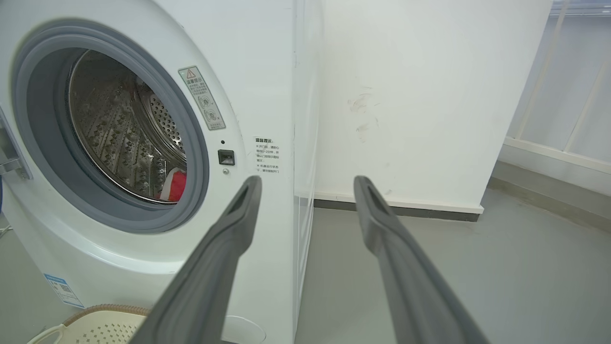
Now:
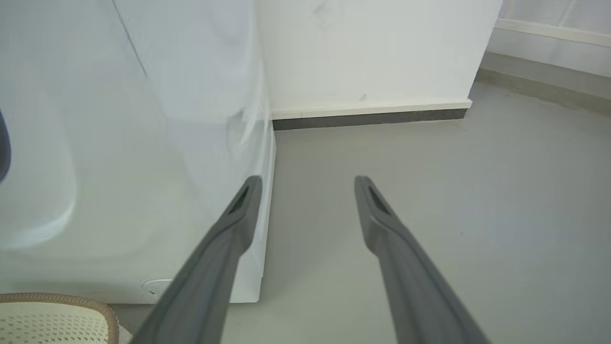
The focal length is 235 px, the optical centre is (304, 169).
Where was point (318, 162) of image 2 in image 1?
[347, 240]
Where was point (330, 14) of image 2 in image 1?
[369, 132]
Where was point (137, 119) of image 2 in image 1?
[281, 218]
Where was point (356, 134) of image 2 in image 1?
hidden
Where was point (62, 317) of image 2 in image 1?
hidden
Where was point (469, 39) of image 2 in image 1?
[479, 161]
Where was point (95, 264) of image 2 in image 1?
hidden
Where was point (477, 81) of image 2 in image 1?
[491, 188]
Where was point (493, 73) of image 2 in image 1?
[506, 183]
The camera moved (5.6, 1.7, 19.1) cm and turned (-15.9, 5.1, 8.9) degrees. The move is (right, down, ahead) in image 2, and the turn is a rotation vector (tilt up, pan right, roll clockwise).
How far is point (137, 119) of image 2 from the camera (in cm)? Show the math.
Match in image 1: (281, 218)
Lens distortion: small
Without the rotation = (281, 218) rotated by (15.9, -5.1, -8.9) degrees = (263, 157)
Disparity in x = 263 − 137 = 126 px
Pixels from centre = 263 − 304 = -41 px
Depth = (focal length × move right − pixels from centre × move ahead) / disparity = (235 × 5.6 − (-41) × 19.1) / 126 = (1316 − (-783.1)) / 126 = 2099.1 / 126 = 16.7 cm
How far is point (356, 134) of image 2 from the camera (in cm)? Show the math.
Match in image 1: hidden, so can't triangulate
Depth ≈ 82.0 cm
